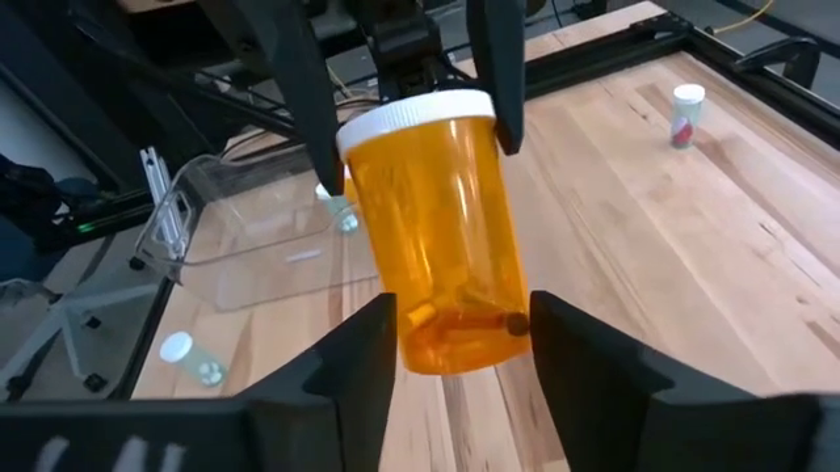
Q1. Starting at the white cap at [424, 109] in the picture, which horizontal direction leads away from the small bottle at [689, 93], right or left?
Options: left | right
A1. left

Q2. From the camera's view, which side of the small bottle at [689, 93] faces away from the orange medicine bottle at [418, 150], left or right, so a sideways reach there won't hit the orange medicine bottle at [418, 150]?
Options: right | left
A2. right

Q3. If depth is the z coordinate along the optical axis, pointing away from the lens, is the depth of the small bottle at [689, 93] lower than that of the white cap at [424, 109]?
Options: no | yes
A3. no

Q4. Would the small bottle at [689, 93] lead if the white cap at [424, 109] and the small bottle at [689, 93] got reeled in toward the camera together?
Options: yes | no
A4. no

